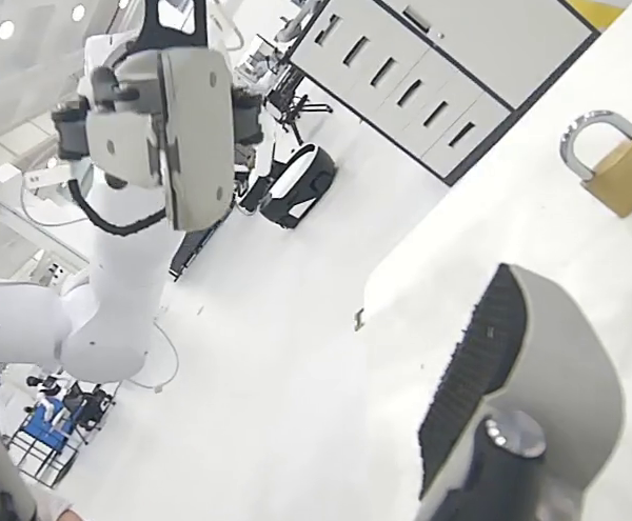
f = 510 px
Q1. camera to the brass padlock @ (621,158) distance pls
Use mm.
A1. 323 mm

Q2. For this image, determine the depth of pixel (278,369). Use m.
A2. 2.698 m

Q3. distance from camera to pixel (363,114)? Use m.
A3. 2.232 m

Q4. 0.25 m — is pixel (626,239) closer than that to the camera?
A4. no

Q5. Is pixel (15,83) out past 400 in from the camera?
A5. no

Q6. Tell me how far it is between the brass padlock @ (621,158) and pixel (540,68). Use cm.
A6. 199.9 cm

